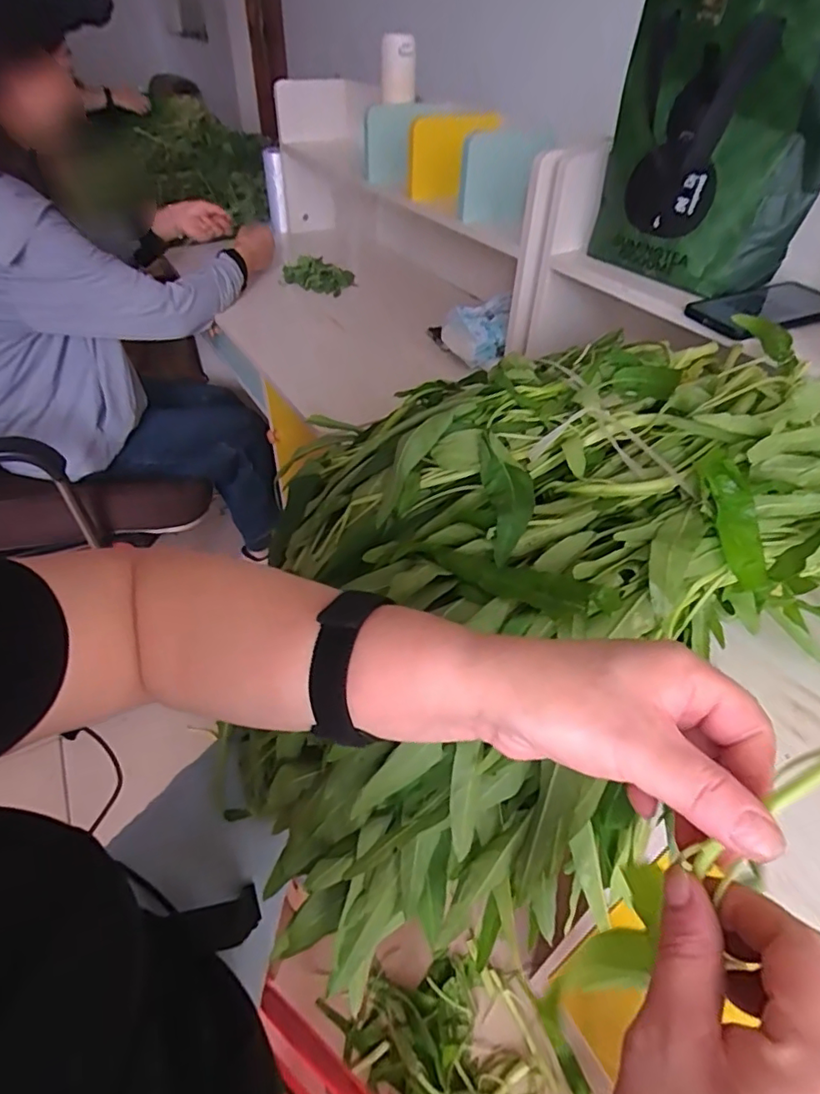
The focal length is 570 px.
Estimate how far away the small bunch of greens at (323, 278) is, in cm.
118.5
